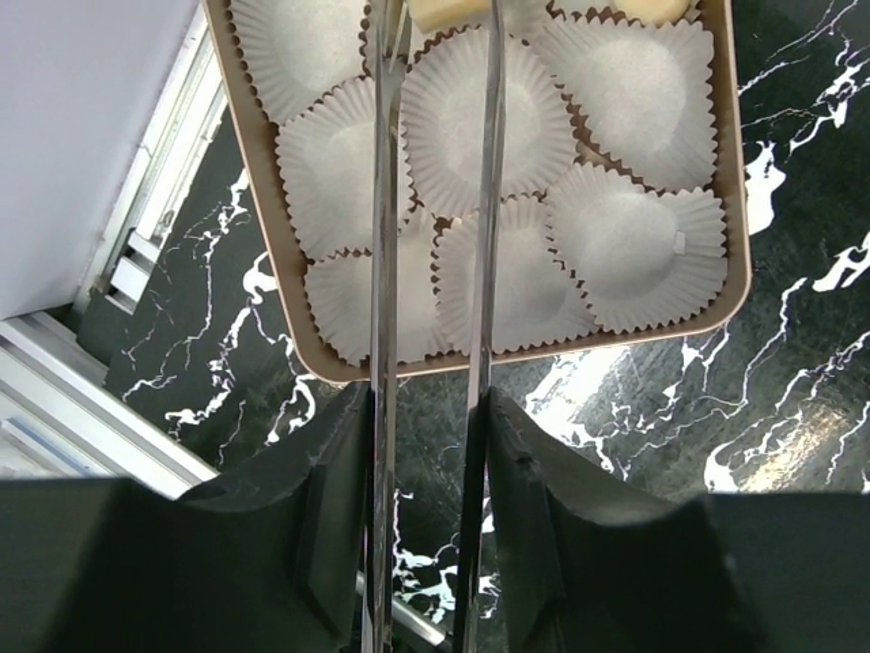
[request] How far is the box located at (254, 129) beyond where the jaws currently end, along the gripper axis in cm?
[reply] 13.0
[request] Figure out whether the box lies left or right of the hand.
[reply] left
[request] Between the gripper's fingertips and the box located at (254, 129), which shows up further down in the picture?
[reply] the gripper's fingertips
